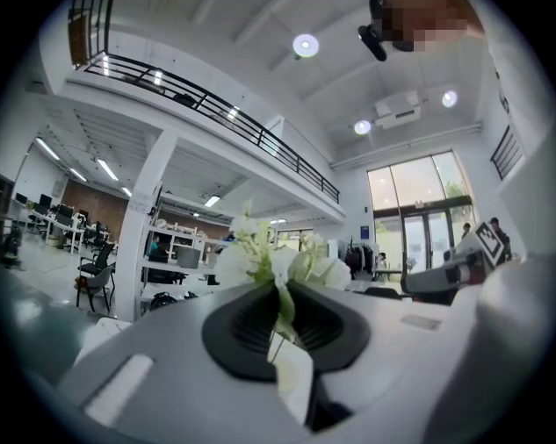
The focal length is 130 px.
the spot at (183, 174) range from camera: 260.1 cm
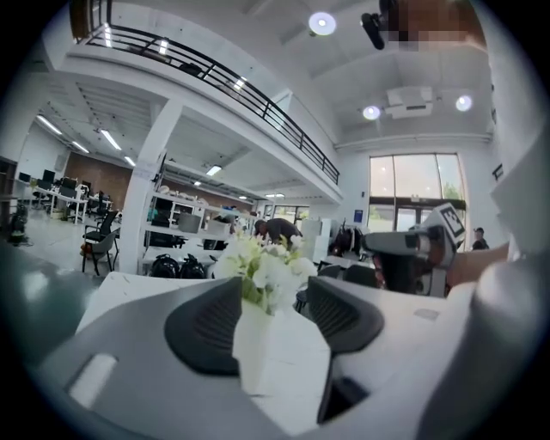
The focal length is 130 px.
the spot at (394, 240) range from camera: 14.6 cm
